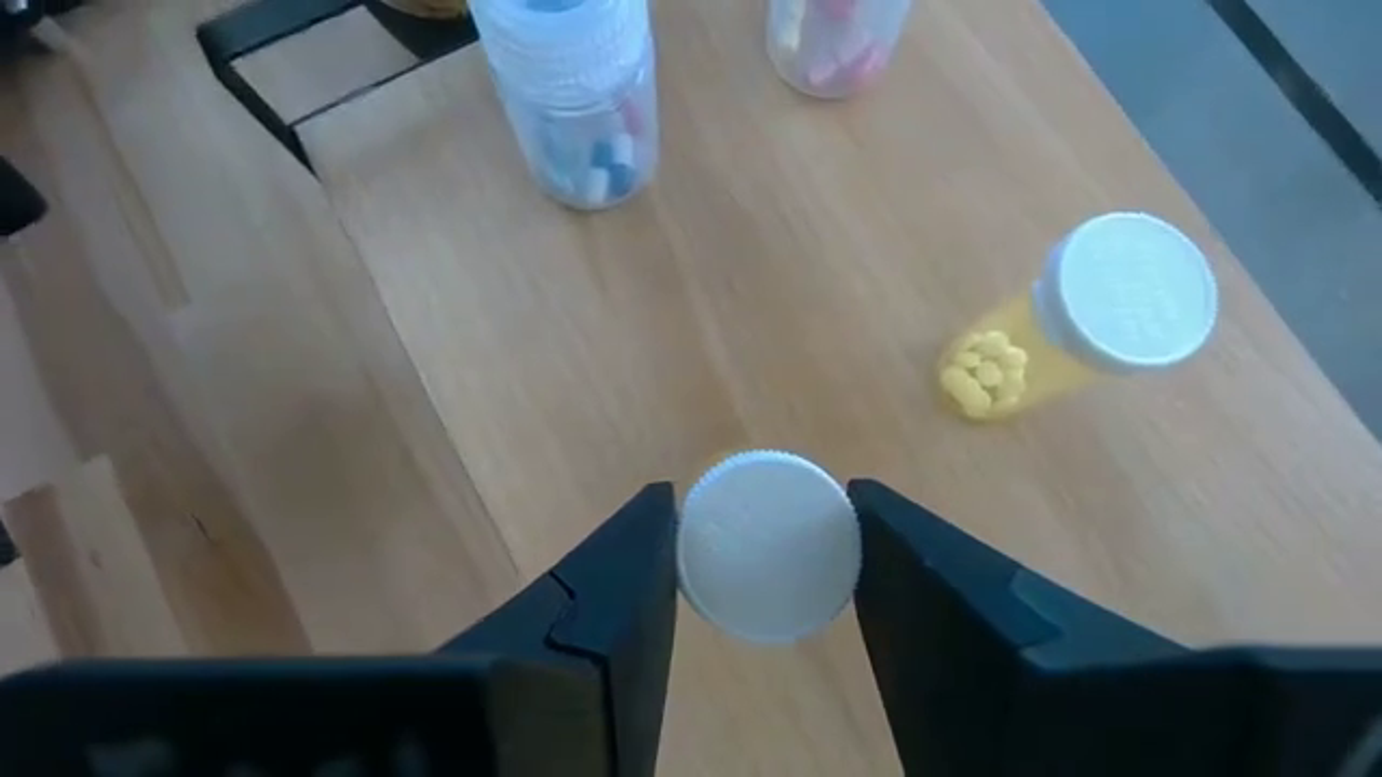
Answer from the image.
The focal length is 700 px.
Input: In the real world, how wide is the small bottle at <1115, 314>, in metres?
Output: 0.022 m
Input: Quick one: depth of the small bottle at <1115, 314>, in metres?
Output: 0.109 m
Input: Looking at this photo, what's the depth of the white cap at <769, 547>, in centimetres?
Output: 9.8 cm
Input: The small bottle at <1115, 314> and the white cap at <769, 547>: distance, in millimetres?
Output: 66 mm
